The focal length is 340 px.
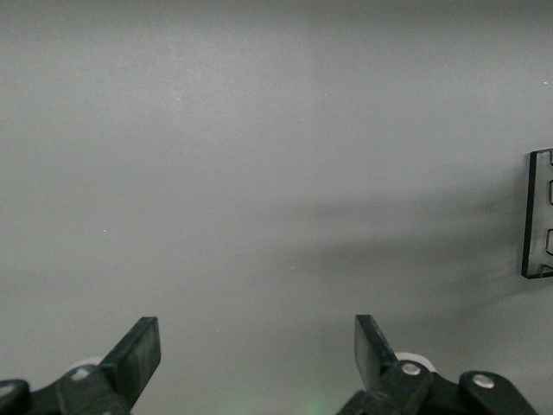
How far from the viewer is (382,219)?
22.36 inches

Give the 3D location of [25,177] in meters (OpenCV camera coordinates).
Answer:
(-0.408, -0.054, 0.534)

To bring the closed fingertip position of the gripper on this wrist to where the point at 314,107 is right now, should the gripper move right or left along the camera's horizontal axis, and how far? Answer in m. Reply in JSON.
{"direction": "right", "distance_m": 0.065}

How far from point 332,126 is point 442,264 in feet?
1.028

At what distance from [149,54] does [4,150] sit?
278 mm

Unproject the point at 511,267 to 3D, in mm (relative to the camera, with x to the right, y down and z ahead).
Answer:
(416, 101, 596)

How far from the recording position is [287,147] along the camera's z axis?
1.753 feet

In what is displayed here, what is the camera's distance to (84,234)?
55.9 centimetres

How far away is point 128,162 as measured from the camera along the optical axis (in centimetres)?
53.3

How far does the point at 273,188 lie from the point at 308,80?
17.6 centimetres

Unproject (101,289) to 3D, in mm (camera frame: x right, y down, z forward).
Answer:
(-312, 137, 584)

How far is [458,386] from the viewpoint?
10.0cm

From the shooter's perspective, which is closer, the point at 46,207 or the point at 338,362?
the point at 46,207

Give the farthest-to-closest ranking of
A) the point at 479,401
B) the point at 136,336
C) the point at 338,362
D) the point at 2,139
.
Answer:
the point at 338,362, the point at 2,139, the point at 136,336, the point at 479,401

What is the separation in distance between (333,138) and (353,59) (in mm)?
122

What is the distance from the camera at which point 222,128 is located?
0.524 metres

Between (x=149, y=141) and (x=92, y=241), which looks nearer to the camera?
(x=149, y=141)

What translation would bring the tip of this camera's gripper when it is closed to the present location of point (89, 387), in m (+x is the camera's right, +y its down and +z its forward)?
(-0.046, -0.010, -0.066)

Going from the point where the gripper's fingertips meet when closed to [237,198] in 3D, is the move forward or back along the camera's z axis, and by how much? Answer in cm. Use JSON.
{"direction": "forward", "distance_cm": 38.8}

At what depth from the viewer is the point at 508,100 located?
52.7 cm

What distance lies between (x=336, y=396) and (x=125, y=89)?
663 mm

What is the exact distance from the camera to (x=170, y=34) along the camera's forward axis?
0.490 metres

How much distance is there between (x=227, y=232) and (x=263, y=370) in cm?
28.1

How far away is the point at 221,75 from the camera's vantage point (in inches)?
19.91

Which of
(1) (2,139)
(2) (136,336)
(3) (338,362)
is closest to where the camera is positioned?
(2) (136,336)

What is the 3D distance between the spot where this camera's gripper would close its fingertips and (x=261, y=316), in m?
0.460

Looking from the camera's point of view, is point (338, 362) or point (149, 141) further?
point (338, 362)
